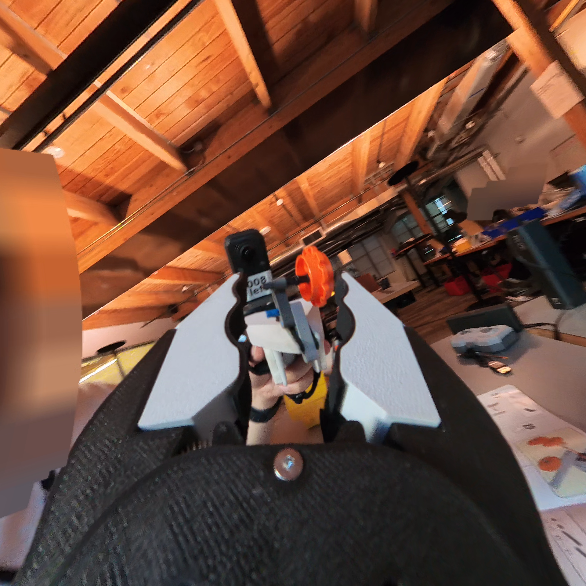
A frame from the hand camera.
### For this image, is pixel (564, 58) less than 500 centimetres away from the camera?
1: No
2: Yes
2

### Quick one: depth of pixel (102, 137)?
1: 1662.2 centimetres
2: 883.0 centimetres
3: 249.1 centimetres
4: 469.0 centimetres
3

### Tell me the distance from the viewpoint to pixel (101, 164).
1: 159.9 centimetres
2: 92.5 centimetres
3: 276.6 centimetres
3

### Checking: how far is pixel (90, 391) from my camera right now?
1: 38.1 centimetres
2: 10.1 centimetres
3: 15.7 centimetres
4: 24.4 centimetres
1

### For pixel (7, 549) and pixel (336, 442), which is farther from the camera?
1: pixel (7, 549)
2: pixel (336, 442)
1

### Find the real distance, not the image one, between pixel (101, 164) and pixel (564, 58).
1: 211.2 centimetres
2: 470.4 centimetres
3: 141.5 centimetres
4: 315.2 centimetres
2

